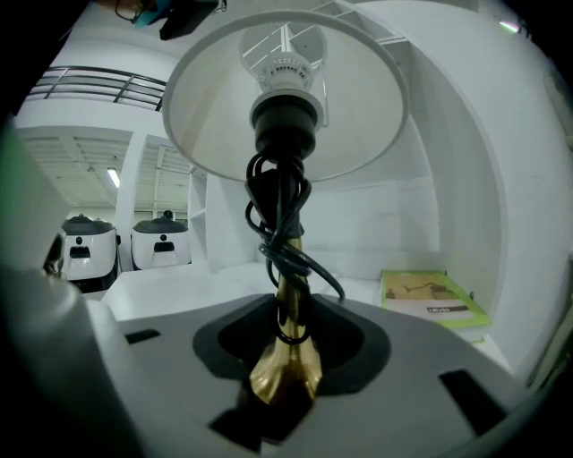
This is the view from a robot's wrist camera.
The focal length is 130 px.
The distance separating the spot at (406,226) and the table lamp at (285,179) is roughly 37.8 cm.
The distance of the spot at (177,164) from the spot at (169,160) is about 21.1 cm.
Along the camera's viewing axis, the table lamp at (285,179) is 9.2 cm out.
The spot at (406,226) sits 29.6 cm from the camera.
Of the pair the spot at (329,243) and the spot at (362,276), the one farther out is the spot at (329,243).
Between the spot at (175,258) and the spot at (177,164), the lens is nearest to the spot at (175,258).
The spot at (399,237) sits 30.4 cm from the camera.
